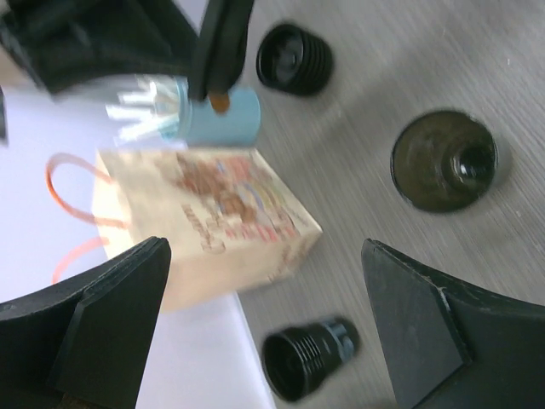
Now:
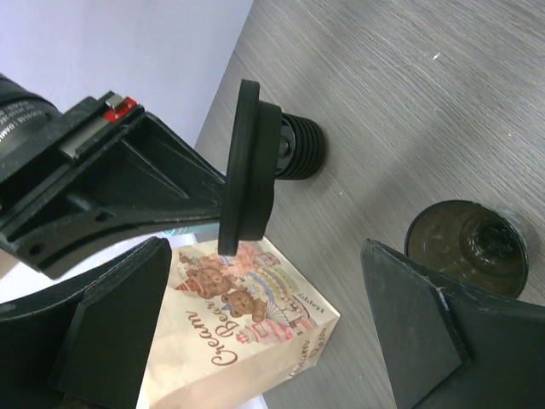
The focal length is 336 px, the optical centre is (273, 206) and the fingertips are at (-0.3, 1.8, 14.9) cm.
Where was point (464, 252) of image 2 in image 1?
[444, 171]
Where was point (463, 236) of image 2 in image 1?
[446, 157]
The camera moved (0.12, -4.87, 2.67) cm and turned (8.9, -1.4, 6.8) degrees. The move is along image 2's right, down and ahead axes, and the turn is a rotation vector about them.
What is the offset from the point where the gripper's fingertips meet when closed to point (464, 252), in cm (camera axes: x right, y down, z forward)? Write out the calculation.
Match in image 1: (444, 171)
Lens distortion: small
Corrected for the turn = (444, 171) rotated by (-8.9, 1.4, -6.8) degrees = (451, 203)
Disparity in y = 203 - 252 = -49 px
Pixels from centre = 203 - 206 = -3 px
Depth = (focal length · move down - pixels from centre · move ahead) / disparity = (336 · (-4.87) - (-3) · 2.67) / (-49) = (-1636.32 - (-8.01)) / (-49) = -1628.31 / (-49) = 33.2 cm
Right of the camera ≈ 19.1 cm
Down from the camera ≈ 4.6 cm
Offset = (right, down, depth) - fingertips = (19.1, 4.6, 33.2) - (-0.3, 1.8, 14.9) = (19.4, 2.8, 18.3) cm
If I closed now, would that point be between the fingertips? no
